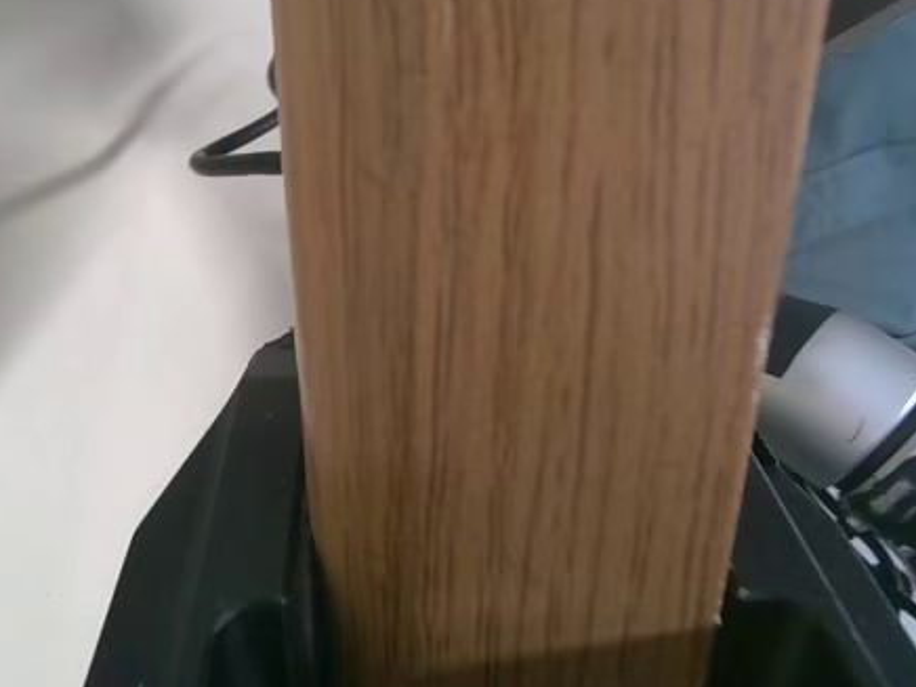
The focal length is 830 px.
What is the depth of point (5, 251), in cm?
28.4
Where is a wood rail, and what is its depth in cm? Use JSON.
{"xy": [543, 251], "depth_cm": 5.6}
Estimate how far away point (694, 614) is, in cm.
6.1
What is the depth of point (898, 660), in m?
0.06
